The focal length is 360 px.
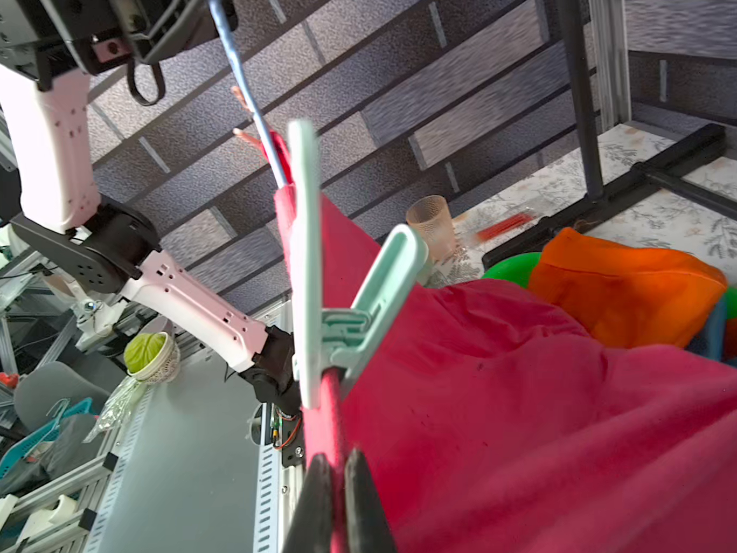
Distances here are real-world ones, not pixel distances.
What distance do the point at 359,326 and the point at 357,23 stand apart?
655 millimetres

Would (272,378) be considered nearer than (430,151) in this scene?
Yes

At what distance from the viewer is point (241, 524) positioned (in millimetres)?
520

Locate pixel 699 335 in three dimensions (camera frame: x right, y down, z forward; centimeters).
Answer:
(28.2, 4.7, 34.1)

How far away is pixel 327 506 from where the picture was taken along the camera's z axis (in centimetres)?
7.4

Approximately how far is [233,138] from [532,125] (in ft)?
2.023

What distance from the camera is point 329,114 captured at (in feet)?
2.237

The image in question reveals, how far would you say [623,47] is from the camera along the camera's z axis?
0.705m

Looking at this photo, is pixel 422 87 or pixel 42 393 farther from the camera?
pixel 42 393

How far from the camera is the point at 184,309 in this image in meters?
0.465

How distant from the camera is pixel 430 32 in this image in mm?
650

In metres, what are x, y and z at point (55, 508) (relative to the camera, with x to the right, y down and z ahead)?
(-0.647, 0.445, 0.699)

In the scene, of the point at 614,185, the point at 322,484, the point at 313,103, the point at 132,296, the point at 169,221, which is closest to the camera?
the point at 322,484

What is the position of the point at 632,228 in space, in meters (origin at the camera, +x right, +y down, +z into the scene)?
(0.389, -0.068, 0.577)

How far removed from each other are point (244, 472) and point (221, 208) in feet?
1.532

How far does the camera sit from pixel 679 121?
2.226 feet

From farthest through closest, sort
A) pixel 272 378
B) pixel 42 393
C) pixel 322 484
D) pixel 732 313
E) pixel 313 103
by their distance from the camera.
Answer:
1. pixel 42 393
2. pixel 313 103
3. pixel 272 378
4. pixel 732 313
5. pixel 322 484

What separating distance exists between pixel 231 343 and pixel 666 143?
0.781 meters

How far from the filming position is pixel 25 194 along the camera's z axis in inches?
13.84

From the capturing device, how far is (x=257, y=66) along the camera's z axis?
611 millimetres

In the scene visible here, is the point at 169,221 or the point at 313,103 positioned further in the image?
the point at 169,221

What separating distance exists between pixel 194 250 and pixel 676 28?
930 millimetres

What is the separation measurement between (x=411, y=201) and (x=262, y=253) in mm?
353
